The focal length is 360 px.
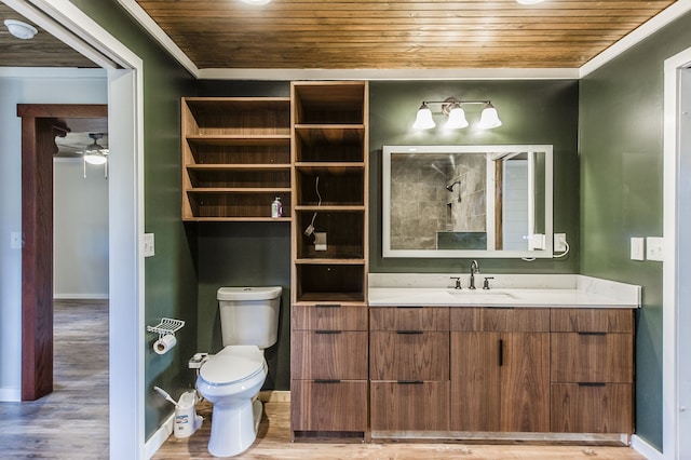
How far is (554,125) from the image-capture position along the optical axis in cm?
257

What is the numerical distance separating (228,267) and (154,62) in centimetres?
139

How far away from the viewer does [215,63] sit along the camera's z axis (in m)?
2.51

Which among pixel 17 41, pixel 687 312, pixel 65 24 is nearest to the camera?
pixel 65 24

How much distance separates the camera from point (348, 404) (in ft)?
6.86

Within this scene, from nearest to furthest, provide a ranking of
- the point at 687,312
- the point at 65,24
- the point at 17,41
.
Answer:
the point at 65,24, the point at 687,312, the point at 17,41

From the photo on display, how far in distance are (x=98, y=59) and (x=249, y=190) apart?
3.43 feet

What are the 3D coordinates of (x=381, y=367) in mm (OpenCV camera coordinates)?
(211, 803, 2082)

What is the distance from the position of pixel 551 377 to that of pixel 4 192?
12.9ft

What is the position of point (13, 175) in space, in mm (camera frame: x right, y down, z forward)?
(-2468, -405, 2654)

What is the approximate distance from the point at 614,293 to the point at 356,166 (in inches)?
68.9

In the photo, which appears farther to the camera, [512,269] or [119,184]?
[512,269]

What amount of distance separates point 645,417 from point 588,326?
564 mm

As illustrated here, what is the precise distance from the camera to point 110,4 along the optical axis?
1.66m

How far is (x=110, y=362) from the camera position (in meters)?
1.86

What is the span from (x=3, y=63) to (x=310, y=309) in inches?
110

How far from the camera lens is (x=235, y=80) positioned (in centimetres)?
263

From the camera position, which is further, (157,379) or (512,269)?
(512,269)

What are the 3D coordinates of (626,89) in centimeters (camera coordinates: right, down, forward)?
(167, -84, 212)

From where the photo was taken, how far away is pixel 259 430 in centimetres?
224

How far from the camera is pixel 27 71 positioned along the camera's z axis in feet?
8.64

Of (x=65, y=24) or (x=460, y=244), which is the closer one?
(x=65, y=24)

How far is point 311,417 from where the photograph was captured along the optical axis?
2.10 m
